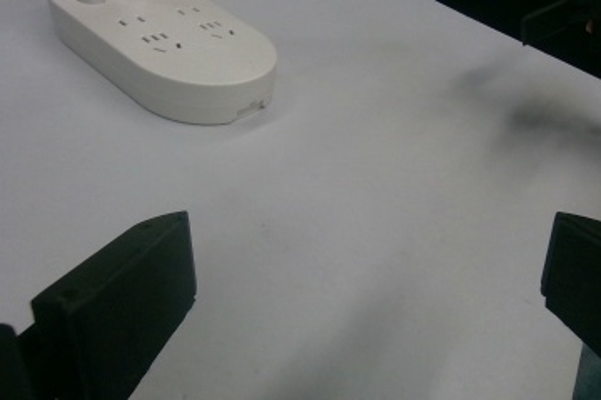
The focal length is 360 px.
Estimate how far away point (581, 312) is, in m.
0.077
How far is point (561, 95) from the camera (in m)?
0.413
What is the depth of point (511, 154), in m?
0.302
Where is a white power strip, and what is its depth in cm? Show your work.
Position in the image: (184, 57)
Endpoints: (89, 62), (276, 62)
Size in pixels = 276 - 89 = 187 px
Real size ~ 12.2 cm
Depth = focal length * real size / size in pixels = 360 * 12.2 / 187 = 23.5 cm
